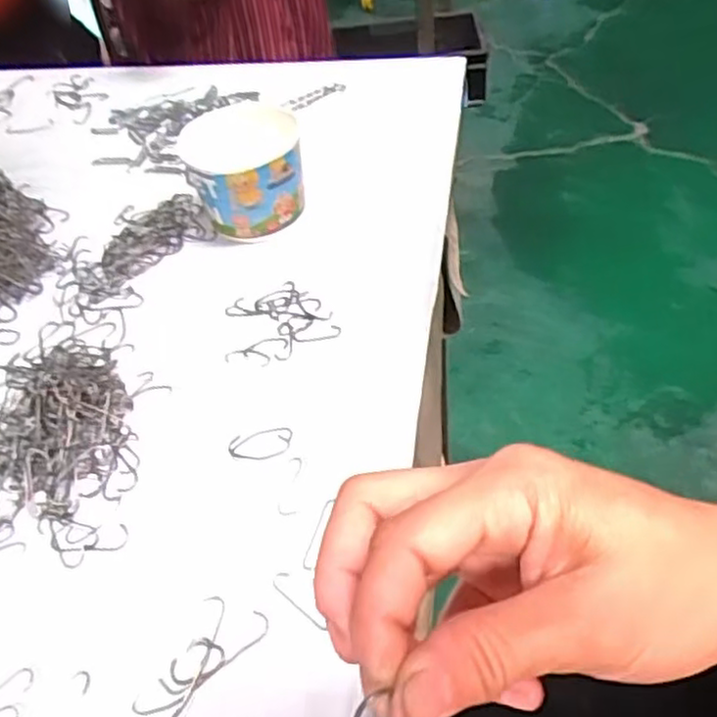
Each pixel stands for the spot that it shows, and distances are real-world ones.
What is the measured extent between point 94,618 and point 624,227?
5.223 ft

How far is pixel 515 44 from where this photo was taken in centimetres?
233.5

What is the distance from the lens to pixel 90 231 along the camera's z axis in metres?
0.60

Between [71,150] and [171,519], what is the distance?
0.45 m

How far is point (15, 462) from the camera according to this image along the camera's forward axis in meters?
0.44

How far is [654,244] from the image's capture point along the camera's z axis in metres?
1.63

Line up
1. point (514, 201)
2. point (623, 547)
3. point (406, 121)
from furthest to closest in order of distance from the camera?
point (514, 201) → point (406, 121) → point (623, 547)

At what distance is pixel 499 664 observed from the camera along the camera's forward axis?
0.576 feet

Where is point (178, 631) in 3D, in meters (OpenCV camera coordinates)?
(-0.091, 0.138, 0.360)

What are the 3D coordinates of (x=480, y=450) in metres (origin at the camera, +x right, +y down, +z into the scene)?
(0.230, 0.173, 1.340)

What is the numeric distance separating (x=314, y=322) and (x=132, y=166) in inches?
11.59

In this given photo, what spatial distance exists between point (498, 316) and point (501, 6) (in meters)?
1.56

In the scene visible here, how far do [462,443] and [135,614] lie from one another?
1.02 metres

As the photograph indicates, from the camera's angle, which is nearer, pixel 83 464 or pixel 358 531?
pixel 358 531

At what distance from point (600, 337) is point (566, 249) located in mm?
288

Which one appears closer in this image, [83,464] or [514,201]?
[83,464]

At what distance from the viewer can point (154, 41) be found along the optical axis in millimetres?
841

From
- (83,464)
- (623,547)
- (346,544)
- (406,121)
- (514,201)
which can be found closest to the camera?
(623,547)

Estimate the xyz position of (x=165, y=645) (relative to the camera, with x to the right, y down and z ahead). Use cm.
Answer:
(-9.7, 14.4, 35.6)

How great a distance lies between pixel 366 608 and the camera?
177mm

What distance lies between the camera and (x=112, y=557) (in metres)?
0.40

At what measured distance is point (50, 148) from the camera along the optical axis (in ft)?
2.31

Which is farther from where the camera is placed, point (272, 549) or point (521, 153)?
point (521, 153)
